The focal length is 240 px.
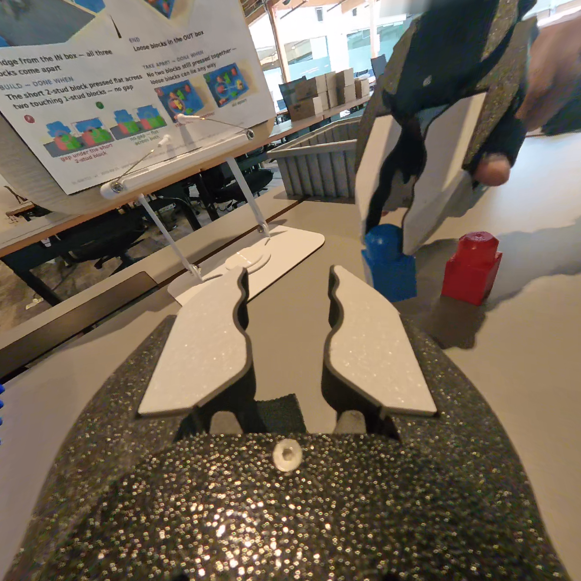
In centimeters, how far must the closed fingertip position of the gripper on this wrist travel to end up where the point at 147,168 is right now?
26.1

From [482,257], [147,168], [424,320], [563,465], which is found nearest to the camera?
[563,465]

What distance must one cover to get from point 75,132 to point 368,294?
33.4cm

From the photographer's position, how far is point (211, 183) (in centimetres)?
201.8

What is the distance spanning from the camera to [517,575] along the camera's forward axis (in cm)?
3.6

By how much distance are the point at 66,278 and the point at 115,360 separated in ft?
11.658

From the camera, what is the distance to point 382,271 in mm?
173

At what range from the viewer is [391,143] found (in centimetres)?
17.0

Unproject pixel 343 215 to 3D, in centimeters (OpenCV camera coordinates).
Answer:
(9.4, -13.2, 43.0)

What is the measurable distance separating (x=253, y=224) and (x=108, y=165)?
0.893 feet

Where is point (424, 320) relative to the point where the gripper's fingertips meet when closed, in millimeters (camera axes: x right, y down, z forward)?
(121, 34, 66)

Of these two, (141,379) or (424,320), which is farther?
(424,320)

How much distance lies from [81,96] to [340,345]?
356 mm

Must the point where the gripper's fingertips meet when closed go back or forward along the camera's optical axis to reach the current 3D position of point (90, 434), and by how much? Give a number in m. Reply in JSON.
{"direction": "back", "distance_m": 0.096}

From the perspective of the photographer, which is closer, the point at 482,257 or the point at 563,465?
the point at 563,465

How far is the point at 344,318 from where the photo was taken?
9.4cm

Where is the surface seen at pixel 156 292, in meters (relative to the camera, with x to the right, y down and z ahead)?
(-0.216, 0.003, 0.393)

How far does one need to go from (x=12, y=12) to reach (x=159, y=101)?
4.60 inches

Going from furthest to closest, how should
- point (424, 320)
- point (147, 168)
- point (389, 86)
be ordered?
point (147, 168) → point (424, 320) → point (389, 86)

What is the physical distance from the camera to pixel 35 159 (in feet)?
0.772

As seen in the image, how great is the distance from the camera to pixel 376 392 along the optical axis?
68 mm

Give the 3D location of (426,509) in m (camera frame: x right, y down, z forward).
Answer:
(0.024, 0.038, 0.042)

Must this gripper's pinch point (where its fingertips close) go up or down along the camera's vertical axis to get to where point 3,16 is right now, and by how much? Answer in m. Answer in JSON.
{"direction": "up", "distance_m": 0.226}

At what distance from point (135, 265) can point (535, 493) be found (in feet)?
1.991

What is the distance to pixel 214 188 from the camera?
210.0 cm

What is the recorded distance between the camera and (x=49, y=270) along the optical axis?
3302mm

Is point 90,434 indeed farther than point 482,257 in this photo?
No
